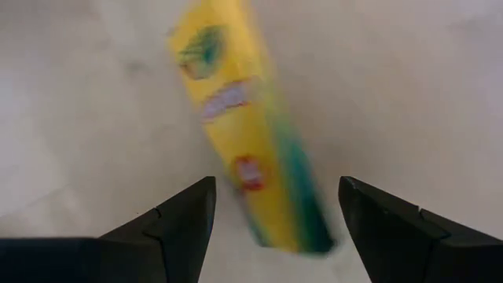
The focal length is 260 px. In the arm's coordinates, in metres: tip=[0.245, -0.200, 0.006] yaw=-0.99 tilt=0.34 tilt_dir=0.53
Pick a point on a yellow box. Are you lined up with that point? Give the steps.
Yellow box: pixel (251, 134)
Where the gripper would land: (277, 185)
Gap right in the picture ≈ -0.011 m
Gap up in the picture ≈ 0.022 m
Picture right, in the arm's axes = (cos(yaw), sin(yaw)) = (cos(-0.99), sin(-0.99)) = (0.549, -0.836)
Picture up, in the arm's axes = (-sin(yaw), cos(yaw)) = (0.836, 0.549)
Move = gap right · picture right + gap up · picture up = -0.011 · (0.549, -0.836) + 0.022 · (0.836, 0.549) = (0.012, 0.021) m
Target = tip + move = (0.245, -0.200) + (0.012, 0.021) = (0.257, -0.179) m
Length of the move = √(0.012² + 0.021²) = 0.024 m
Lined up (within 0.02 m)? 0.024 ≥ 0.02, so no
